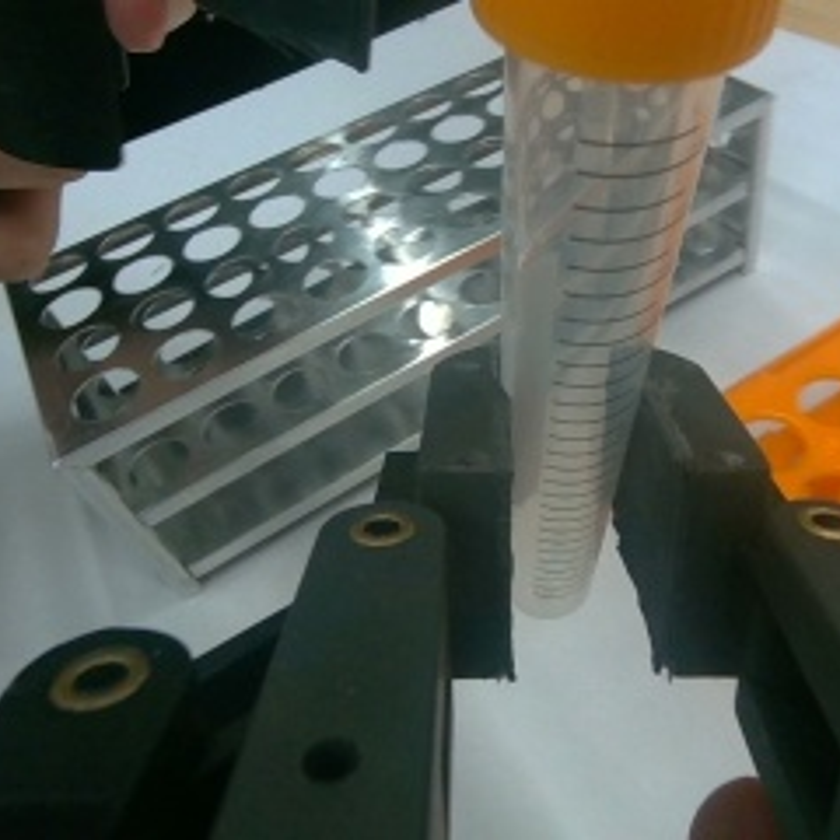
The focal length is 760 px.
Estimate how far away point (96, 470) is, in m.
0.199
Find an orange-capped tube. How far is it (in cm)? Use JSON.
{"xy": [603, 40], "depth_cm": 5.4}
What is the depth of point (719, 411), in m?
0.088
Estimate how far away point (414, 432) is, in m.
0.258
